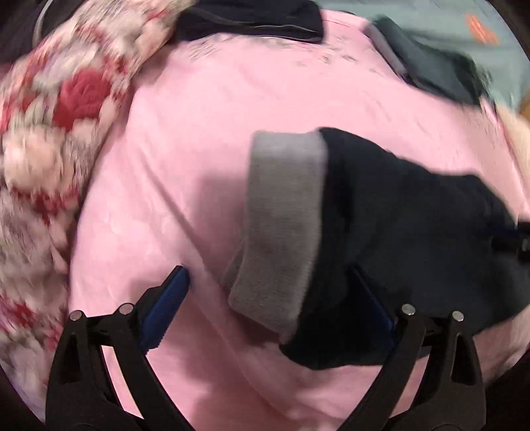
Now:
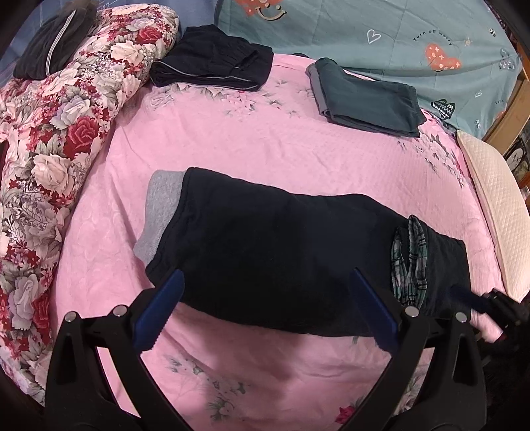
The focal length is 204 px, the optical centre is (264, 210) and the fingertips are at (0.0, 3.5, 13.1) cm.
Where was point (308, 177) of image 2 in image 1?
[419, 146]
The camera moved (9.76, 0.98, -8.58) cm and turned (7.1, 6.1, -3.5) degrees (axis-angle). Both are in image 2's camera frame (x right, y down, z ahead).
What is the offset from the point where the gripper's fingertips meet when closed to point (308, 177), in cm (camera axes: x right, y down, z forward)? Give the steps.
In image 1: (419, 146)
Lens distortion: too large to triangulate
Estimated depth ≈ 28.2 cm
Right of the camera = (x - centre x) · depth / focal length = (308 - 264) · 28.2 / 204 = 6.1 cm
Down from the camera = (y - centre y) · depth / focal length = (177 - 210) · 28.2 / 204 = -4.6 cm
Offset = (right, down, depth) - fingertips = (6.1, -4.6, 28.2) - (0.0, 3.5, 13.1) = (6.1, -8.1, 15.1) cm
Would closing now pinch that exact spot? no
